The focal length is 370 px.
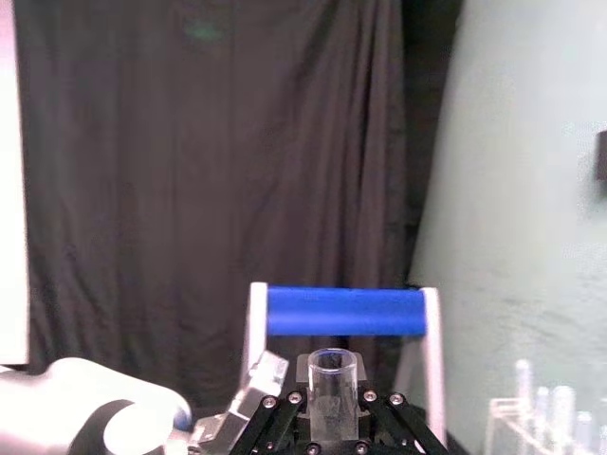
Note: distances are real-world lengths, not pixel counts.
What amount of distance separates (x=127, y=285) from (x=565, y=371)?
1.199 m

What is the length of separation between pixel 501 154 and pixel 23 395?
1.077m

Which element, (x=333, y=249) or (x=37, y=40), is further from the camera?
(x=37, y=40)

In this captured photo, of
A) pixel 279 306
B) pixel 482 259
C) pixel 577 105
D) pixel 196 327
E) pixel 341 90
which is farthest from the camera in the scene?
pixel 196 327

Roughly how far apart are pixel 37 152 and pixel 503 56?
1.419 meters

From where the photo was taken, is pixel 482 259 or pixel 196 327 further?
pixel 196 327

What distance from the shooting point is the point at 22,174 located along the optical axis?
1.175m

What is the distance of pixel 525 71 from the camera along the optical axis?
0.917 metres

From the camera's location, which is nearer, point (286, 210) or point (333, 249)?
point (333, 249)

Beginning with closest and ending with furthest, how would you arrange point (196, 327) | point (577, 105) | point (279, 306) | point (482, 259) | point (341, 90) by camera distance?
1. point (279, 306)
2. point (577, 105)
3. point (482, 259)
4. point (341, 90)
5. point (196, 327)

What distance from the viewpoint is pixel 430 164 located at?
47.09 inches

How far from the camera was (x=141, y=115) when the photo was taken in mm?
1192

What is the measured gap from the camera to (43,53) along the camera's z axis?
46.80 inches

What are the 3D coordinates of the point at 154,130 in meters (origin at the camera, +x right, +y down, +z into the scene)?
(-0.493, -0.333, 1.196)

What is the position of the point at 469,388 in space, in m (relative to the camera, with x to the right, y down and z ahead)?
(0.464, 0.442, 1.057)

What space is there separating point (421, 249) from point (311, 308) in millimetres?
933

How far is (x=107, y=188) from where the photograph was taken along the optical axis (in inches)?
46.88

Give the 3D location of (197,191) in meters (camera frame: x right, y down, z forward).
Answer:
(-0.352, -0.137, 1.200)

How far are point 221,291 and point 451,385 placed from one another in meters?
0.778

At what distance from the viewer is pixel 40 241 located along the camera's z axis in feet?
3.863

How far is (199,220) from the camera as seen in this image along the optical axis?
3.939 feet

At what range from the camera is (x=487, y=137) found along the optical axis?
1048 millimetres

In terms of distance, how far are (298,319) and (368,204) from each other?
1.490ft
